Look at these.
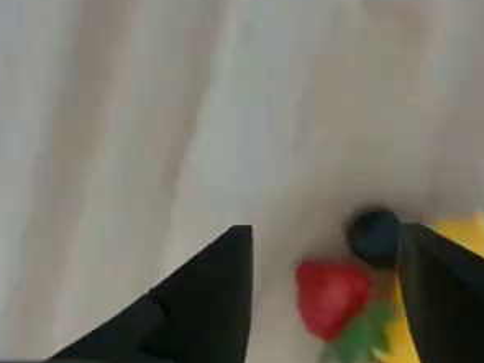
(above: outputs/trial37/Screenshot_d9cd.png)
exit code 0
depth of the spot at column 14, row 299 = 25.3 cm.
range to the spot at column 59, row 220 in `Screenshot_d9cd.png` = 25.0 cm.
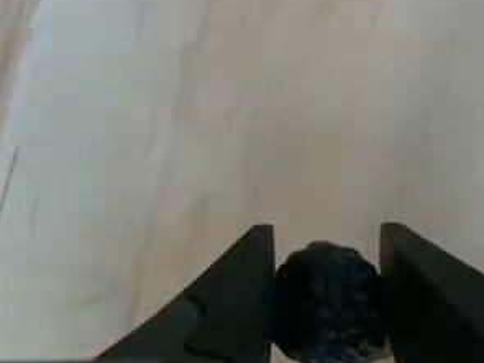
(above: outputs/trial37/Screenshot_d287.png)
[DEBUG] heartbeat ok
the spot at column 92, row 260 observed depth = 14.3 cm.
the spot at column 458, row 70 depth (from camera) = 13.6 cm.
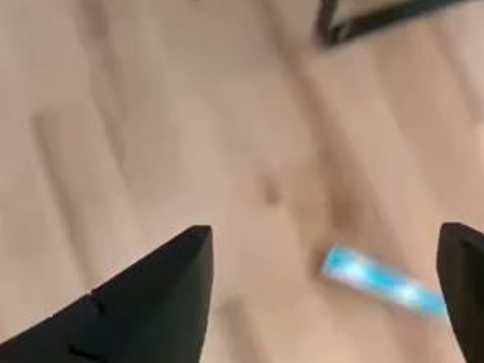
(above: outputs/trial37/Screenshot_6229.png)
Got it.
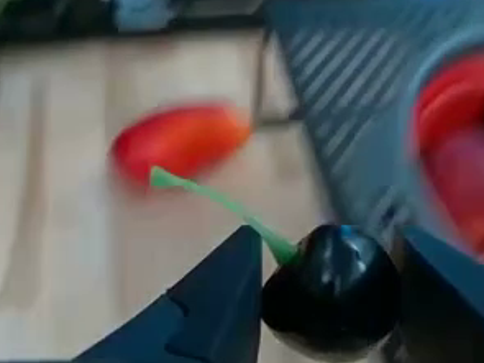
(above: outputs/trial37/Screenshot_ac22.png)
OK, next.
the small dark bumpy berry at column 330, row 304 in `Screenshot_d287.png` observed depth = 9.6 cm.
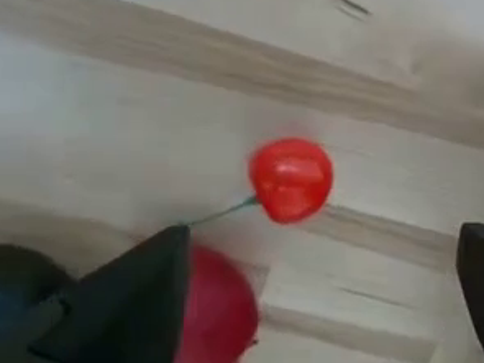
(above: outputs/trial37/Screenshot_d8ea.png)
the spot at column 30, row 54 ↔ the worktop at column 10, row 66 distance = 0.7 cm.
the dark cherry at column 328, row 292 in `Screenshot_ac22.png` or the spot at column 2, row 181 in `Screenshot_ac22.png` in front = The dark cherry at column 328, row 292 in `Screenshot_ac22.png`.
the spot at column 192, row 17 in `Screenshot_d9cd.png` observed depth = 24.1 cm.
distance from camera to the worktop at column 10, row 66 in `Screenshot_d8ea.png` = 16.4 cm.
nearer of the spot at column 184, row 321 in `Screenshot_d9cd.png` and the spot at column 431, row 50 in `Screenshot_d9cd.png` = The spot at column 184, row 321 in `Screenshot_d9cd.png`.
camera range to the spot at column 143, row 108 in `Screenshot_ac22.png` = 51.4 cm.
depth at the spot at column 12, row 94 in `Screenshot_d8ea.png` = 16.7 cm.
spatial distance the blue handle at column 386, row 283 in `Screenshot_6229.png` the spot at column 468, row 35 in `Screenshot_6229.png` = 17.4 cm.
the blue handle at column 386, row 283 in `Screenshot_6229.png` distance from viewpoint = 31.9 cm.
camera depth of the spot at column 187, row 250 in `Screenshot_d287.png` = 14.1 cm.
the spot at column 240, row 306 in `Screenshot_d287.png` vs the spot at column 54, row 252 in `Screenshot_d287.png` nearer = The spot at column 240, row 306 in `Screenshot_d287.png`.
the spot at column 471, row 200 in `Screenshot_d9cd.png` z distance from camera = 22.1 cm.
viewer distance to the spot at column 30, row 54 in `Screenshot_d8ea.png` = 16.3 cm.
